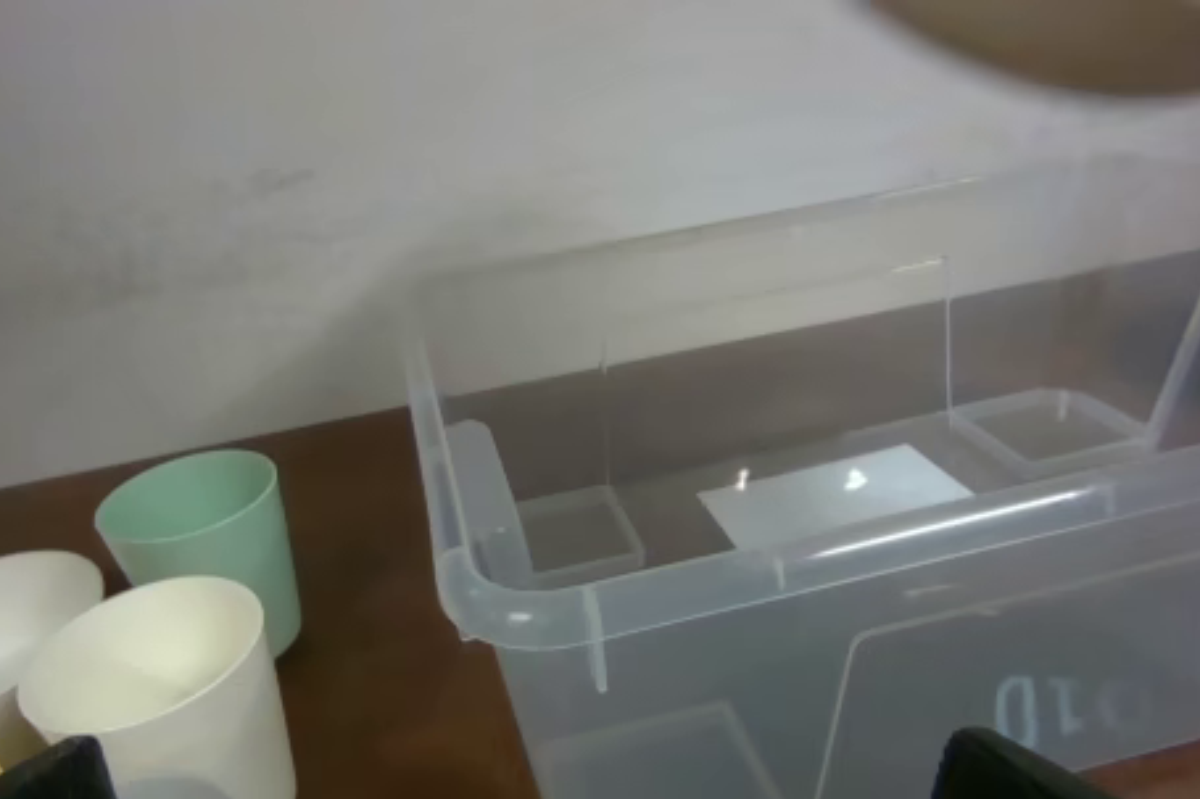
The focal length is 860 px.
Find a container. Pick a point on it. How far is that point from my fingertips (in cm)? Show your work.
Where the fingertips would meet: pixel (528, 780), depth ≈ 9.5 cm
Container: pixel (149, 676), depth ≈ 31.4 cm
Forward = object depth − fingertip depth = 31.4 − 9.5 = 21.9 cm
Right of the fingertips ≈ -14.2 cm
Down from the fingertips ≈ 4.0 cm
Distance = √(forward² + right² + down²) = √(21.9² + (-14.2)² + 4.0²) = 26.4 cm
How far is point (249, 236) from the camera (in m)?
0.568
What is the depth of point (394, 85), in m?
0.542
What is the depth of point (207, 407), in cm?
61.8
